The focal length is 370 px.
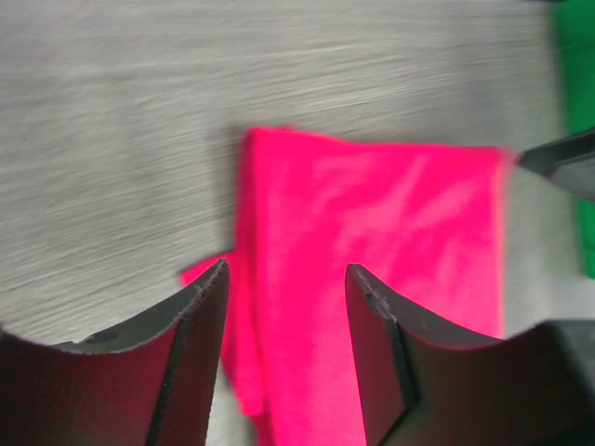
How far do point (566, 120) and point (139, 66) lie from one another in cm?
47.7

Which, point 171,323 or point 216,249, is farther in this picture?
point 216,249

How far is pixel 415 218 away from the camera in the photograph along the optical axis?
26.1 cm

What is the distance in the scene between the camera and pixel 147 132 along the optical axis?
204mm

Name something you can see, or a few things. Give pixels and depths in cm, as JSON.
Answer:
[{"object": "shirt", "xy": [400, 223], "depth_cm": 25.5}]

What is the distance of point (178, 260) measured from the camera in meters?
0.21

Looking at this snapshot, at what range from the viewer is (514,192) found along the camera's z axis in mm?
386

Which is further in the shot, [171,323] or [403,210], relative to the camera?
[403,210]

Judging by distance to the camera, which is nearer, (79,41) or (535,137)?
(79,41)

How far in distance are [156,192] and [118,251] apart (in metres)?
0.04

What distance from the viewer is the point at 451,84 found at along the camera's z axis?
33.2cm

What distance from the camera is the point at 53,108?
182 mm

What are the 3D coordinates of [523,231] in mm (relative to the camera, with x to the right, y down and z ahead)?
(248, 7, 398)

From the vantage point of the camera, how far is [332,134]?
0.27 meters

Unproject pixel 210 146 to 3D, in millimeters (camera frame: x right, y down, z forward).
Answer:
(-53, -48, 222)

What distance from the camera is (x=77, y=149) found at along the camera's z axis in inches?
7.38

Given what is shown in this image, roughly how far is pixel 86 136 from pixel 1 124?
0.04m

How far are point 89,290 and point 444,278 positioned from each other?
235 mm
